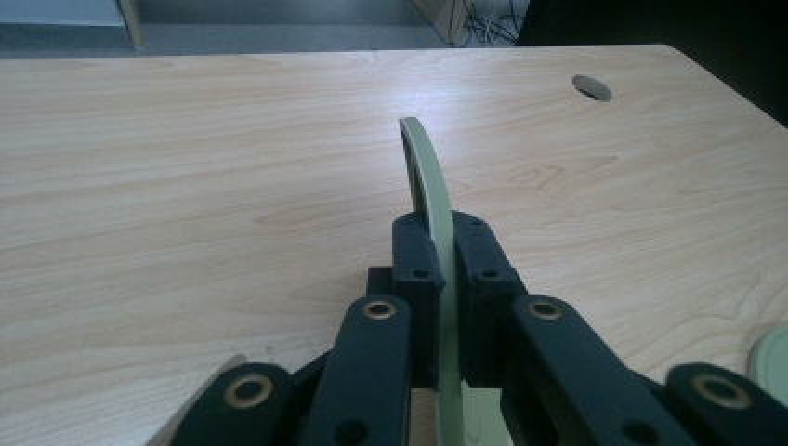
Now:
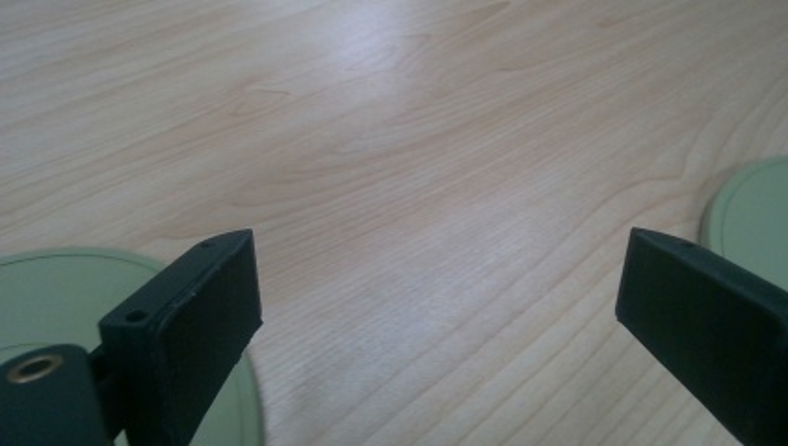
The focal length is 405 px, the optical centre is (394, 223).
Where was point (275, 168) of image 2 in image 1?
hidden
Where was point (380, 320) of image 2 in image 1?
hidden
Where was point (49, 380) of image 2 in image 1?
on the gripper
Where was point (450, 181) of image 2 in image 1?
[578, 279]
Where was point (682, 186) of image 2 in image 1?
[736, 327]
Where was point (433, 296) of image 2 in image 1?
hidden
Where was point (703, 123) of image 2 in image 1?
[753, 285]
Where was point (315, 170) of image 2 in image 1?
hidden
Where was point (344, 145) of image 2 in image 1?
[508, 235]
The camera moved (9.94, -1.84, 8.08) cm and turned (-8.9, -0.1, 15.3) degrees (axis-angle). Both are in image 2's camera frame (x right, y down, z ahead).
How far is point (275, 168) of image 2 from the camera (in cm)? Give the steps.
In image 1: hidden, so can't triangulate
Depth: about 19.2 cm
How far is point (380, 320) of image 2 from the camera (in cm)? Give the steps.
In image 1: hidden, so can't triangulate
Depth: about 15.7 cm
